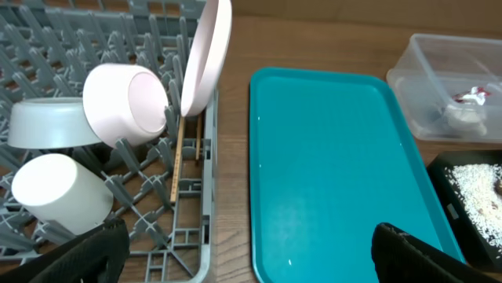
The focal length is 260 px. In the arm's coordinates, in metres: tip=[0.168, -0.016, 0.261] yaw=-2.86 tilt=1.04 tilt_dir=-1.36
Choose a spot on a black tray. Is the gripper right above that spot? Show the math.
Black tray: pixel (481, 254)
Going straight down, the gripper lands: below the image
Gap right in the image ≈ 0.359 m
Gap up in the image ≈ 0.041 m
Image right, in the arm's axes = (cos(yaw), sin(yaw)) = (cos(-2.86), sin(-2.86)) = (-0.961, -0.278)
Image up, in the arm's axes = (-sin(yaw), cos(yaw)) = (0.278, -0.961)
Move = gap right * image right + gap up * image up = 0.359 * (-0.961, -0.278) + 0.041 * (0.278, -0.961) = (-0.334, -0.139) m
Goal = tip + move = (0.168, -0.016) + (-0.334, -0.139) = (-0.166, -0.155) m
Distance to move = sqrt((-0.334)^2 + (-0.139)^2) = 0.362 m
Lined up (within 0.02 m)? 0.362 >= 0.02, so no
